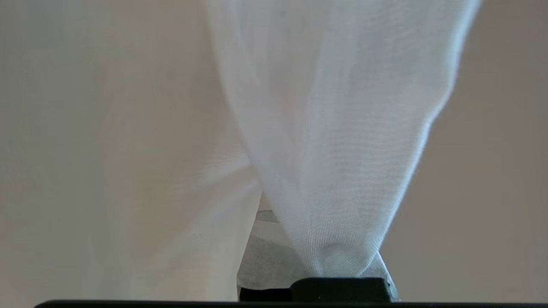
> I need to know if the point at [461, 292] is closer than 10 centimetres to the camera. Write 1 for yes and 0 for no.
0
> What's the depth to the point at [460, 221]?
Roughly 20 centimetres.
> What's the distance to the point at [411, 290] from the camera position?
It's about 24 centimetres away.
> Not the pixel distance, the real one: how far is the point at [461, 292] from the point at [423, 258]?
That's roughly 4 centimetres.
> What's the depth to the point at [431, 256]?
It's 22 centimetres away.
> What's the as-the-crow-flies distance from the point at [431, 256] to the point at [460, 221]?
Somewhere around 4 centimetres.
